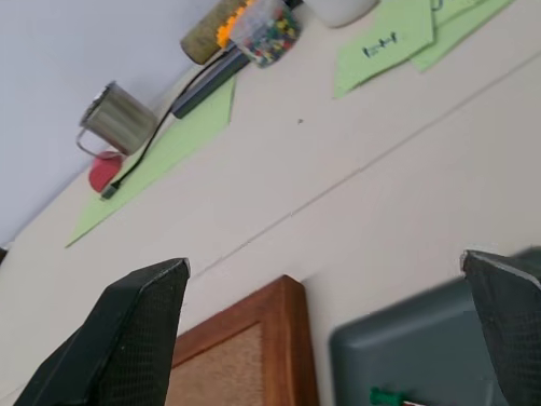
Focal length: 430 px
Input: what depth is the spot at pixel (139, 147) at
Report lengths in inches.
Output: 23.4 inches.
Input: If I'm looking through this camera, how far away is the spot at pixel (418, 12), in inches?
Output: 11.4 inches.
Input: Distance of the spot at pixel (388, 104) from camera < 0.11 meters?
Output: No.
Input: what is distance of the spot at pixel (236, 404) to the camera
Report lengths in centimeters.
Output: 18.9 centimeters.
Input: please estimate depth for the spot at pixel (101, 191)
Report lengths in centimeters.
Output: 59.0 centimeters.
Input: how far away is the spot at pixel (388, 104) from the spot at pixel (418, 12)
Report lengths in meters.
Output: 0.077 meters.
